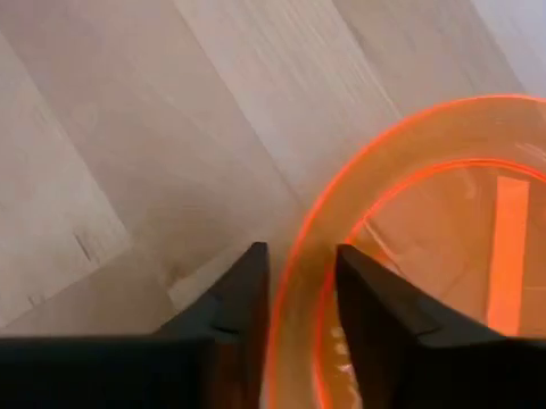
* **camera depth of pixel [396, 185] (metres):** 0.129
* **pixel [48, 40] distance from viewpoint (metres):** 0.115
* **depth at pixel [505, 190] (metres):** 0.133
* **pixel [539, 192] distance from lens (metres):** 0.135
* **depth of pixel [438, 170] (metres):** 0.131
* **pixel [323, 174] z distance from camera (metres):** 0.130
